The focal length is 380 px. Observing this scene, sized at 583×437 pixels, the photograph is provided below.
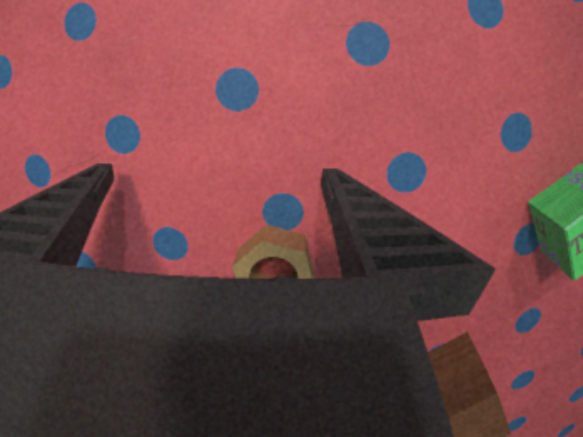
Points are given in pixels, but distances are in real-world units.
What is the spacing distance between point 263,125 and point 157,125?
0.123 ft

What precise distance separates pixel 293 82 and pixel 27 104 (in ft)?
0.35

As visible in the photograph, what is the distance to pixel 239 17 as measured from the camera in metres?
0.11

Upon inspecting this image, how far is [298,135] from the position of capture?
4.98 inches

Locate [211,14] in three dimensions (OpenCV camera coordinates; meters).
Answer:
(-0.025, -0.066, 0.110)

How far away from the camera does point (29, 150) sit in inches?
5.15

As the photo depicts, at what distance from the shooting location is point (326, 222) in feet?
0.46

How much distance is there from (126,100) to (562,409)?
0.30 m

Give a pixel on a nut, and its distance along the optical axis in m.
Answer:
(274, 246), 0.128 m

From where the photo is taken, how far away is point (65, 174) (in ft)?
0.44

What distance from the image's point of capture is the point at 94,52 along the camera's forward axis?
11.5 centimetres

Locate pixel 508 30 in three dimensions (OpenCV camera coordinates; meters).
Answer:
(0.079, -0.061, 0.109)

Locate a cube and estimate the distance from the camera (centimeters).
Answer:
(468, 396), 13.1 centimeters

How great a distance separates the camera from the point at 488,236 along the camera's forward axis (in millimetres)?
140

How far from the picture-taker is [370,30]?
112mm
